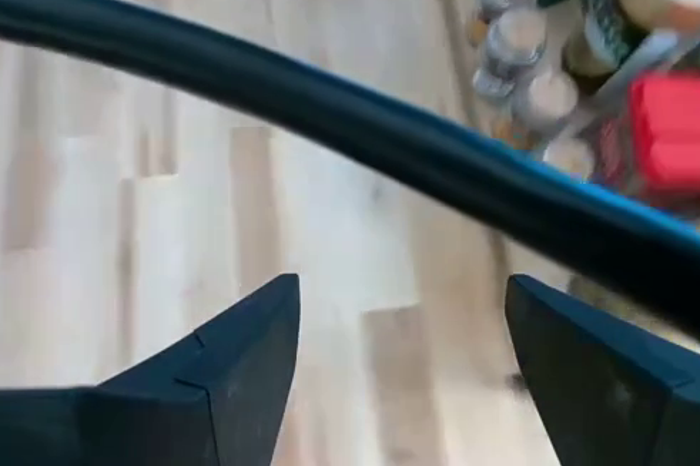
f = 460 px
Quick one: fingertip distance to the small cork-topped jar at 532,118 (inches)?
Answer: approx. 8.2 inches
